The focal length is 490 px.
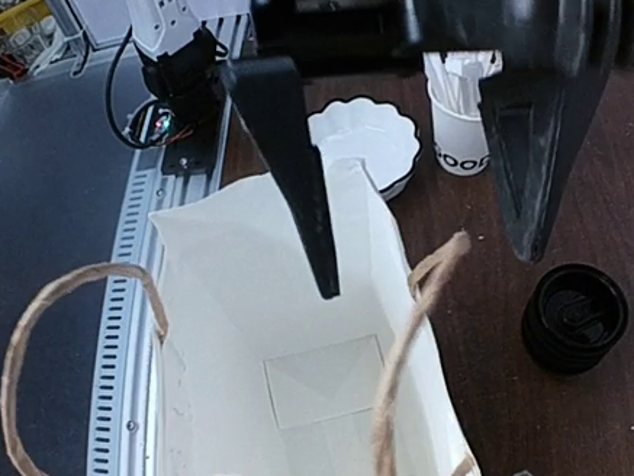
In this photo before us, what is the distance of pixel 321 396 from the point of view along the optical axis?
1.432 ft

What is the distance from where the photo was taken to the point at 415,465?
15.06 inches

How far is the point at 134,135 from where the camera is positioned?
0.64 m

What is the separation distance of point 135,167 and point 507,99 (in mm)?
538

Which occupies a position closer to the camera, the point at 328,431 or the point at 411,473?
the point at 411,473

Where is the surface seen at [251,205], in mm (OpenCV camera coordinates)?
(-35, -18, 264)

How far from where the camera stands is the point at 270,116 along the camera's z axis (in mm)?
126

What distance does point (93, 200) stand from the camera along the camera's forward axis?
594mm

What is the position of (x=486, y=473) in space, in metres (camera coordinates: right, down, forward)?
(0.147, 0.210, 0.384)

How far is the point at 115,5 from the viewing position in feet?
2.31

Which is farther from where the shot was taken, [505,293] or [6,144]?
[6,144]

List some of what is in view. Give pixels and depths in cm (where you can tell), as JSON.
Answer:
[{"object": "handle", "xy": [392, 370]}, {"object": "black lid", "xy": [575, 318], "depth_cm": 38.9}]

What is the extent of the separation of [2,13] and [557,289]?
1.04 meters

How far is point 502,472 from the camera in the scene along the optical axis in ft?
1.25

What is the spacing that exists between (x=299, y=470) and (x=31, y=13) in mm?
910

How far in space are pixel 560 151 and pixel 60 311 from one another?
55.1cm

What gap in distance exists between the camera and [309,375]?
1.460 ft

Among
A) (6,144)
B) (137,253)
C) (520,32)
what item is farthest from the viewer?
(6,144)
